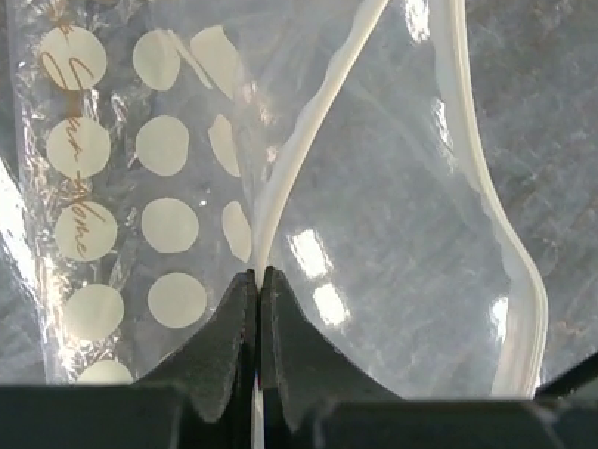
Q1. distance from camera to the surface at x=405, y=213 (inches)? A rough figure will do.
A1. 14 inches.

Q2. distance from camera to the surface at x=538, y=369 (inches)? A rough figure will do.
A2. 16 inches.

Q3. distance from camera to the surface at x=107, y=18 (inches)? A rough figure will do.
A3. 10 inches.

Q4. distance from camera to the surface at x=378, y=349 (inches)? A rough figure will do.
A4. 14 inches.

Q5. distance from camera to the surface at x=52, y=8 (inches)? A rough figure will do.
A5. 10 inches.

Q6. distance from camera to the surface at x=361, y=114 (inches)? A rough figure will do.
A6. 13 inches.

